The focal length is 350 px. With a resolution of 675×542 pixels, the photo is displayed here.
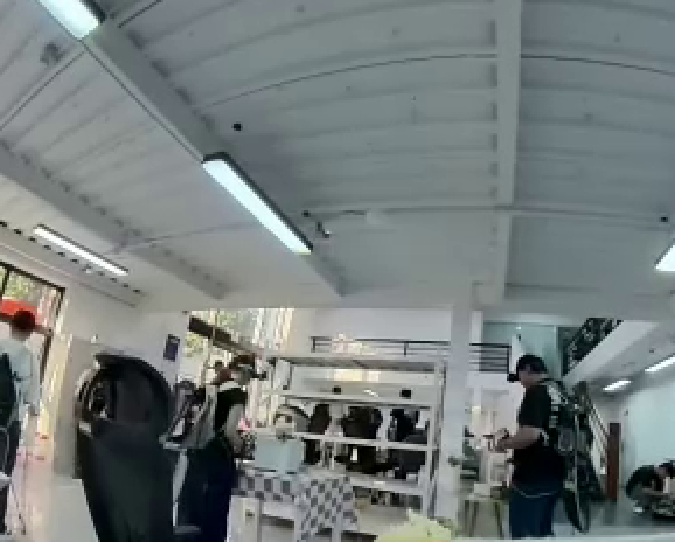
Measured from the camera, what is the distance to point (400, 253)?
11.702ft

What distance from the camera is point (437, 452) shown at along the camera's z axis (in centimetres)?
308.1

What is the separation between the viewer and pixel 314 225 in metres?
3.448

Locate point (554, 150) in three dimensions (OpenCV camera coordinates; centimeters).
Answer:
(129.6, -84.6, 200.8)

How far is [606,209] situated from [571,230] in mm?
372

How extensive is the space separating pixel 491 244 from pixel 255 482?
2.710 metres

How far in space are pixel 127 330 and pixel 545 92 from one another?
5.313 meters

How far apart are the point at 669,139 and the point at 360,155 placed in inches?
77.35

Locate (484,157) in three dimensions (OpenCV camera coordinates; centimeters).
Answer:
(92.1, -79.4, 225.8)

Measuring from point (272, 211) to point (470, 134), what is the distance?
1.418 metres

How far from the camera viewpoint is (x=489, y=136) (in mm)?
2100

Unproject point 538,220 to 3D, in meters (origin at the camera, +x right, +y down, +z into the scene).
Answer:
(1.575, -0.490, 2.623)

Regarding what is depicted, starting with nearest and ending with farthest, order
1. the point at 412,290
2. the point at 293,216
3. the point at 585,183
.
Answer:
the point at 585,183 → the point at 293,216 → the point at 412,290

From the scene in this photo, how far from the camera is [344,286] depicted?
14.411ft

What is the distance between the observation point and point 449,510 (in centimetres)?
271.8

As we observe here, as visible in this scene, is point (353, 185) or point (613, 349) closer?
point (353, 185)

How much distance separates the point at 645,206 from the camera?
2.060 m

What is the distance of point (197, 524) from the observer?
1.832 meters

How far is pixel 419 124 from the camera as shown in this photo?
2.185 m

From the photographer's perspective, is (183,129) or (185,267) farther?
(185,267)

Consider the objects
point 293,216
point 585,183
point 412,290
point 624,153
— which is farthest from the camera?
point 412,290

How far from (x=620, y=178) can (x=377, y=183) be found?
173.9 cm

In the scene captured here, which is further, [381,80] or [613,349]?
[613,349]
